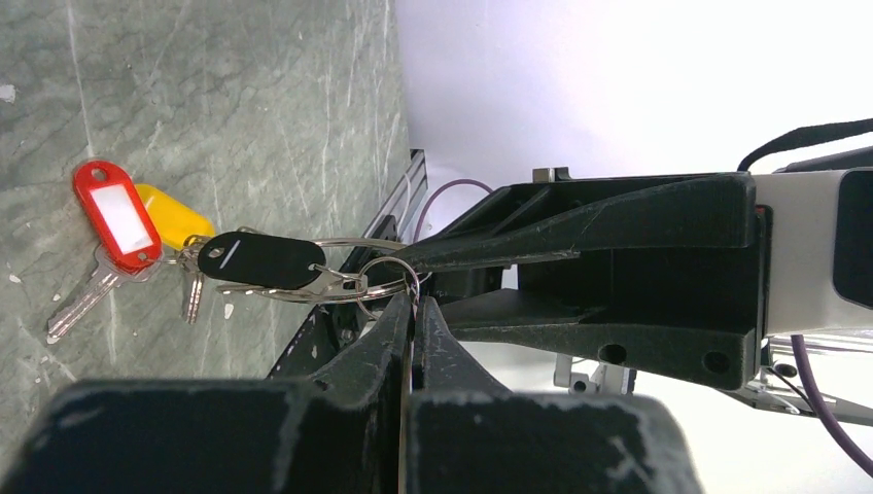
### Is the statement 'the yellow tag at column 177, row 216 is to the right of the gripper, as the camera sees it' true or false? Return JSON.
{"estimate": "false"}

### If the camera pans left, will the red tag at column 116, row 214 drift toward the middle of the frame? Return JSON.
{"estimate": "yes"}

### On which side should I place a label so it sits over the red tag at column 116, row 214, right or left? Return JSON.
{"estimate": "left"}

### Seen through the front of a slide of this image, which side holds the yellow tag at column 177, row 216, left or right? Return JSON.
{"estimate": "left"}

